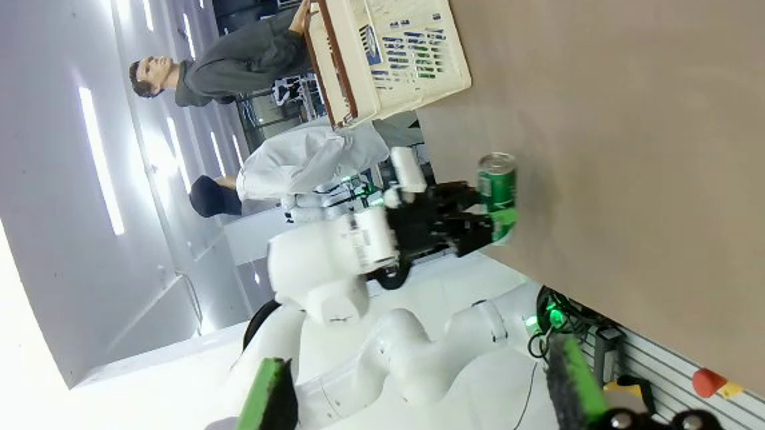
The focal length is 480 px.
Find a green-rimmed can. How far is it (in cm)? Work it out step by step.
Position in the image: (497, 168)
Endpoints: (497, 152), (497, 242)
Size in the image = 242 − 152 = 90 px
Real size ≈ 12.6 cm
Depth = focal length × real size ÷ size in the image = 480 × 12.6 ÷ 90 = 67.2 cm
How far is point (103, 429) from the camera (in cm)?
119.5
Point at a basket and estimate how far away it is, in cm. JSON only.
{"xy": [381, 32], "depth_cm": 70.7}
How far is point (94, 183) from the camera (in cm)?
274.2
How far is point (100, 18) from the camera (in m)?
3.157
